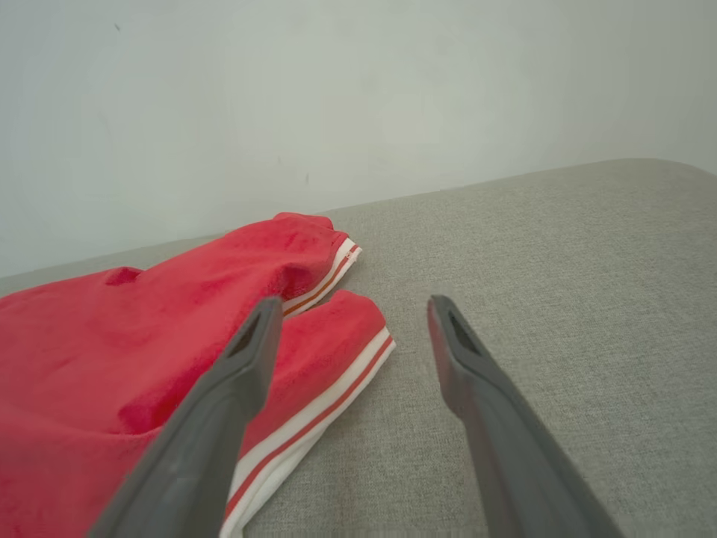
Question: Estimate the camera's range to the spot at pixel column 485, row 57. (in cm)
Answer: The depth is 44.2 centimeters.

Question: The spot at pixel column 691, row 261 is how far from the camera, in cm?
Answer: Roughly 22.4 centimeters from the viewpoint.

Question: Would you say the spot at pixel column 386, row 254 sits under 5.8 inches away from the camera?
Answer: no

